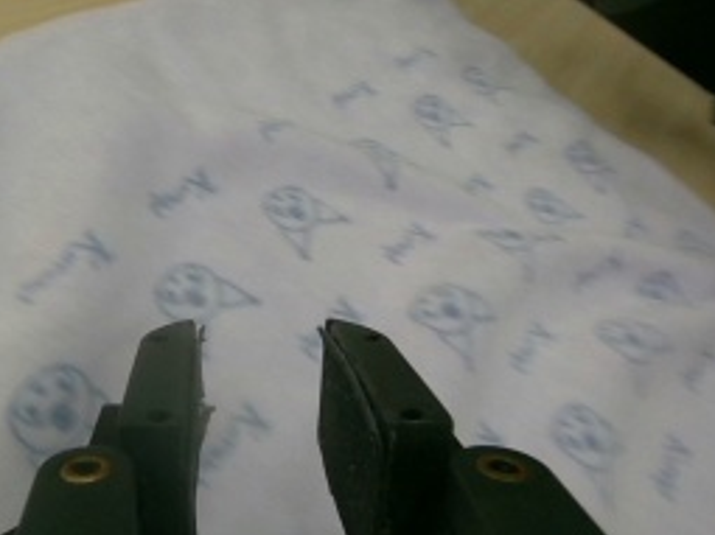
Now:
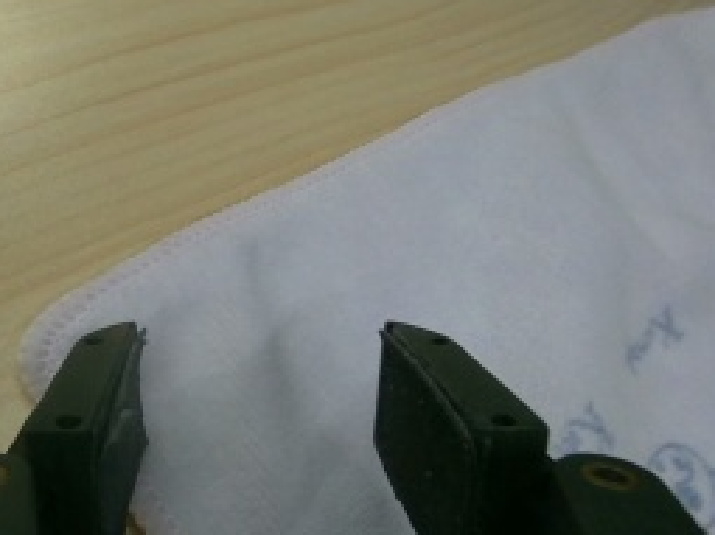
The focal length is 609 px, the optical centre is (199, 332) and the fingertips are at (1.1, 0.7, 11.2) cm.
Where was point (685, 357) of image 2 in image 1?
[217, 205]
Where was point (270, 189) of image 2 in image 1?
out of view
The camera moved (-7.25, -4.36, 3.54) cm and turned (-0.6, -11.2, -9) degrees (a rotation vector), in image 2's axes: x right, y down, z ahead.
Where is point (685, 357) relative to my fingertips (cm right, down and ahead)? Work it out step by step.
Match in image 1: (217, 205)
Lens distortion: small
Without the rotation = (217, 205) rotated by (0.6, 11.2, 9) degrees = (359, 209)
Parallax in x = 359 - 685 = -326 px
Pixels from centre = 359 - 199 = 160 px
Depth = (focal length · move right - pixels from centre · move ahead) / parallax = (609 · (-7.25) - 160 · 3.54) / (-326) = (-4415.25 - 566.4) / (-326) = -4981.65 / (-326) = 15.3 cm
Right of the camera ≈ 12.4 cm
Down from the camera ≈ 0.6 cm
From the fingertips = (right, down, depth) - fingertips = (12.4, 0.6, 15.3) - (1.1, 0.7, 11.2) = (11.3, -0.1, 4.1) cm
Would the fingertips close on that exact spot? no
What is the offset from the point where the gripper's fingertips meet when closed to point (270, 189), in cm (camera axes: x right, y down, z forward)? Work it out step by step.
Match in image 1: out of view, so can't triangulate
Depth by eye ≈ 14.5 cm
Right of the camera = (x - centre x) · depth / focal length = (270 - 199) · 14.5 / 609 = 1.7 cm
Down from the camera = (y - centre y) · depth / focal length = (189 - 332) · 14.5 / 609 = -3.4 cm
From the fingertips = (right, down, depth) - fingertips = (1.7, -3.4, 14.5) - (1.1, 0.7, 11.2) = (0.6, -4.1, 3.3) cm
Would the fingertips close on that exact spot? no
